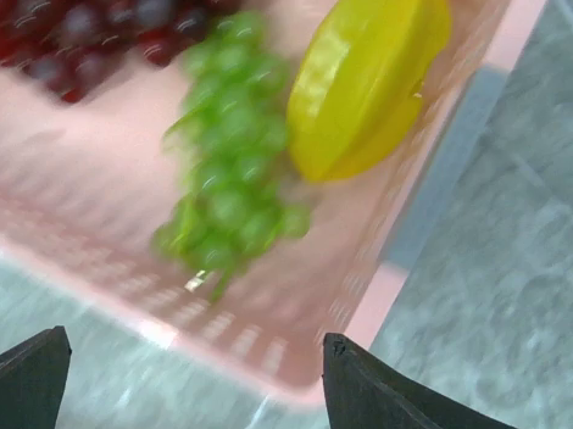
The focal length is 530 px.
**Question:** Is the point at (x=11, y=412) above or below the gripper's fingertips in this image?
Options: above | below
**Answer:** below

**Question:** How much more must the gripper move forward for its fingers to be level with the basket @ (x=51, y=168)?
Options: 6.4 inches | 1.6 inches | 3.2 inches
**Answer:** 6.4 inches

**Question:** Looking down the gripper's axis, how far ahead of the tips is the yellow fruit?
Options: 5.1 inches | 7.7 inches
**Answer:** 5.1 inches

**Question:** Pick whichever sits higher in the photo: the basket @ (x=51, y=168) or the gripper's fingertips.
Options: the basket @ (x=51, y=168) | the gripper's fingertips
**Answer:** the basket @ (x=51, y=168)

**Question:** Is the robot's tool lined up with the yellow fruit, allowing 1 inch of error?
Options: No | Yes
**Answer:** No

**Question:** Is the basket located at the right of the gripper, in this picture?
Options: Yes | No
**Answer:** No

